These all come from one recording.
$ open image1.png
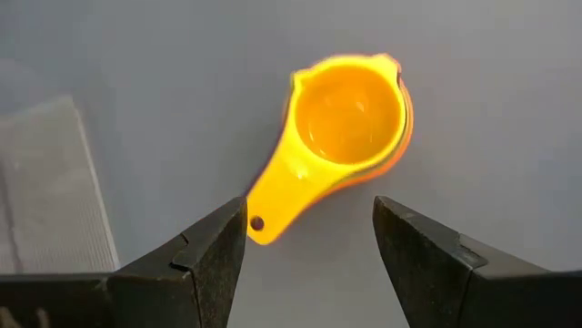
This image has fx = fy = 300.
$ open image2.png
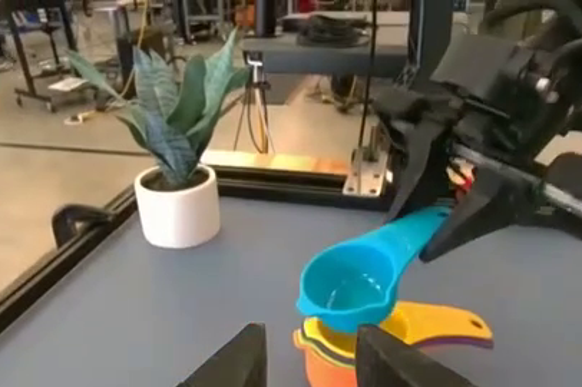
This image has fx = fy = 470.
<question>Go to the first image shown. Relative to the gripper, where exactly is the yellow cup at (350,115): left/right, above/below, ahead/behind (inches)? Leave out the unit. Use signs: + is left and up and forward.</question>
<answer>(-1.1, 0.7, 4.2)</answer>
